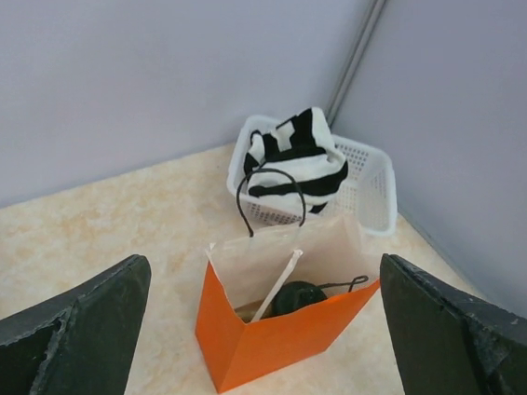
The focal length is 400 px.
Do you know how far the fingertips are from the orange bag at [272, 333]?
A) 10.3 centimeters
B) 36.2 centimeters
C) 23.8 centimeters
D) 15.7 centimeters
B)

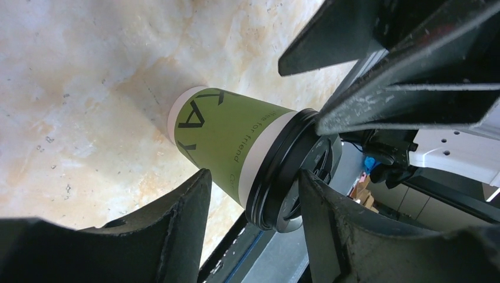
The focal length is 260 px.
Do you know how far the fingertips are from the cup at [230, 138]?
A) 5.9 centimeters
B) 2.9 centimeters
B)

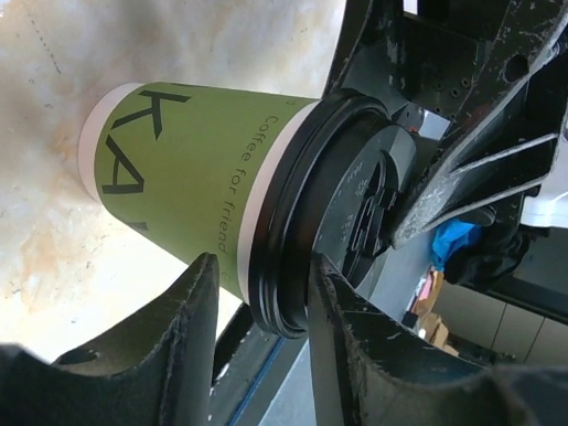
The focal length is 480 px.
Do you know how far the fingertips are from the cup at [192, 172]?
A) 1.7 centimeters
B) 2.5 centimeters
C) 3.8 centimeters
C)

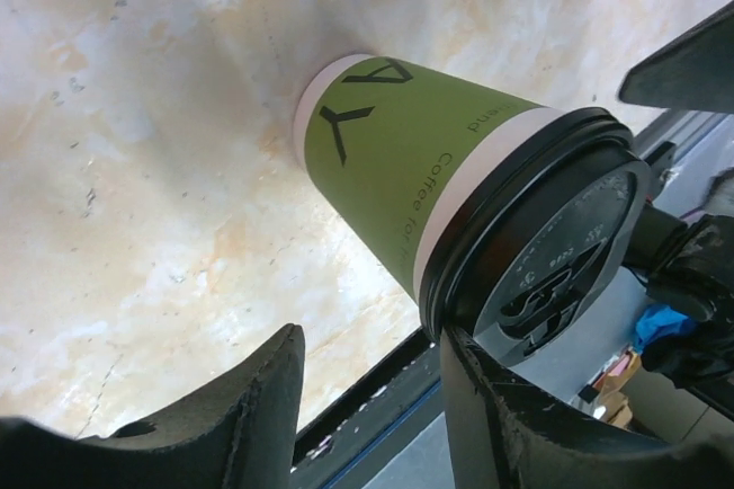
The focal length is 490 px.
Do you know how far the fingertips are from the cup at [409, 148]?
A) 11.2 centimeters
B) 21.7 centimeters
C) 5.8 centimeters
D) 41.8 centimeters
C)

